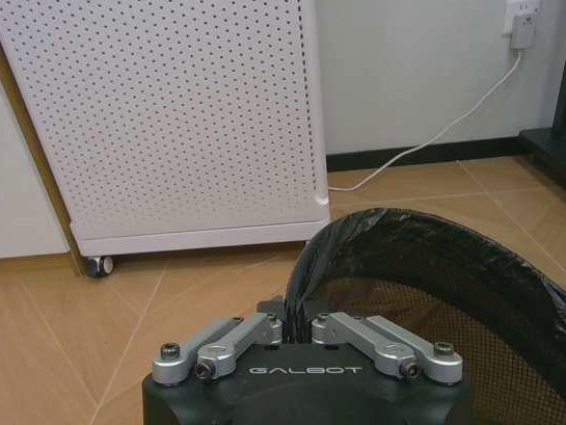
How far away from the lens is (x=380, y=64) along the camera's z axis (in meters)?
1.158

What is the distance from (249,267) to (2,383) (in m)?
0.485

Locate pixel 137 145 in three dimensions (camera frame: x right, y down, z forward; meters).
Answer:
(-0.277, -0.126, 0.766)

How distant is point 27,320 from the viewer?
0.798 meters

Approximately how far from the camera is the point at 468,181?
3.744 ft

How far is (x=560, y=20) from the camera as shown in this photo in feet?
3.579

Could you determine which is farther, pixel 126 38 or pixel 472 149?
pixel 472 149

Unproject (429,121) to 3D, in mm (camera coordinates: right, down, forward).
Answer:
(437, -273, 1228)

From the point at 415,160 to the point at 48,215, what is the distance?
102.1 centimetres

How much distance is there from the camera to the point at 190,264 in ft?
3.015

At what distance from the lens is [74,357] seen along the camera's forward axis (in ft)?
2.277

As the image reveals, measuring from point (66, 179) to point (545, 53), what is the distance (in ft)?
4.119

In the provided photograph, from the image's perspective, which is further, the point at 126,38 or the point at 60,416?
the point at 126,38

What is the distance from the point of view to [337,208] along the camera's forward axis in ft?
3.560

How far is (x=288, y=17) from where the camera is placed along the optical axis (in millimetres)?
658

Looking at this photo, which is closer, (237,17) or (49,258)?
(237,17)

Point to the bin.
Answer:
(457, 313)

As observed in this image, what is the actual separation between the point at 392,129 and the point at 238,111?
0.660 metres
